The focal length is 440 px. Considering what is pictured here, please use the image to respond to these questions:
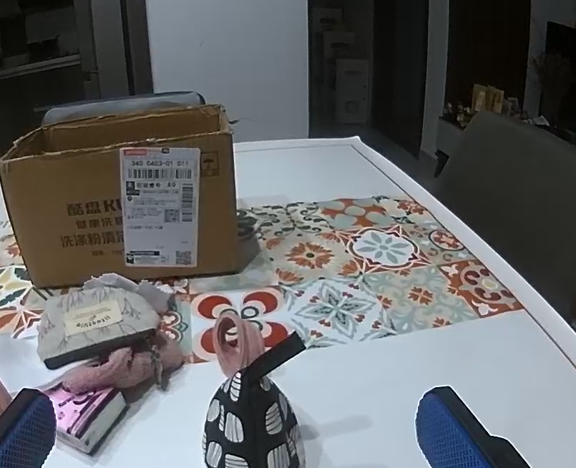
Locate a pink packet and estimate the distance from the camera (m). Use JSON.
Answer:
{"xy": [89, 413], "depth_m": 0.262}

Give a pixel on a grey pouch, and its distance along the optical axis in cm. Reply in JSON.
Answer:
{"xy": [96, 328], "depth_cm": 31.9}

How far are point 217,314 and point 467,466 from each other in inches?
13.68

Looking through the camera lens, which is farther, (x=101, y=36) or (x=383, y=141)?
(x=383, y=141)

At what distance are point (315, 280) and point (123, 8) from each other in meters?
1.463

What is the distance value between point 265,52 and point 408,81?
6.283 ft

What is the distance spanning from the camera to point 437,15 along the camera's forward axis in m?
2.490

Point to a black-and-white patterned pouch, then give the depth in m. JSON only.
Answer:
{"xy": [254, 431], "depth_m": 0.227}

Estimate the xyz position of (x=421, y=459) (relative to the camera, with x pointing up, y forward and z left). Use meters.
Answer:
(-0.154, 0.271, -0.098)

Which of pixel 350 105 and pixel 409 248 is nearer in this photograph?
pixel 409 248

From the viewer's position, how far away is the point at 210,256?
449 mm

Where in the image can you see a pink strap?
(236, 342)

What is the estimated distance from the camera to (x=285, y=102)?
167.5 centimetres

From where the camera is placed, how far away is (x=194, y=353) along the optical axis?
1.181ft

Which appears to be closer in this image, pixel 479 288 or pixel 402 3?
pixel 479 288

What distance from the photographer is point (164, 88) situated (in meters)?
1.553

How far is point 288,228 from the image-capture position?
0.559m

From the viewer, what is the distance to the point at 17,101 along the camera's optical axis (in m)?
3.043

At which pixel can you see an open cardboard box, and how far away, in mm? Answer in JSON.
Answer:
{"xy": [121, 199], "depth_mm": 399}

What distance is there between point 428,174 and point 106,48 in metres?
2.079

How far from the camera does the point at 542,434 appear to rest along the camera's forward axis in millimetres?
280

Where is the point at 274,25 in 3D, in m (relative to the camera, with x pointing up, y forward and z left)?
(0.781, 1.526, 0.033)
